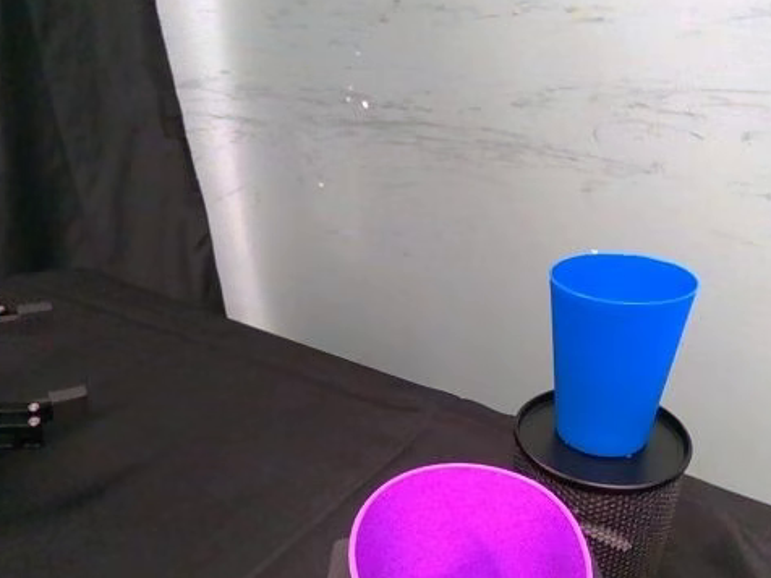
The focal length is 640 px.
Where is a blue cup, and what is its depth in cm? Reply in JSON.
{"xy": [619, 305], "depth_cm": 25.3}
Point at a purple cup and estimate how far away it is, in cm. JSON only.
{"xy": [468, 559], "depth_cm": 16.7}
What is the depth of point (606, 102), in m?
0.649
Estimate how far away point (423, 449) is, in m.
0.460
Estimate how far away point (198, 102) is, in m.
0.975
